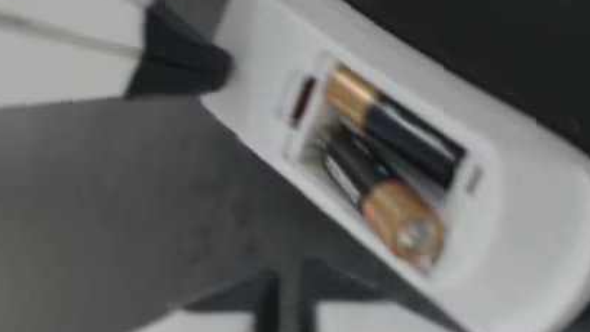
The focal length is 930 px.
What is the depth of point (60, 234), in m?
0.403
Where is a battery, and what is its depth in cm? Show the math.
Pixel: (405, 221)
Edge pixels: (363, 216), (399, 180)
Size in the image = √((399 − 363)² + (216 − 180)²) = 51 px
Real size ≈ 1.2 cm
Depth = focal length × real size ÷ size in the image = 930 × 1.2 ÷ 51 = 21.9 cm
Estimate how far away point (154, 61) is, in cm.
25.5
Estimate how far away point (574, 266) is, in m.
0.205
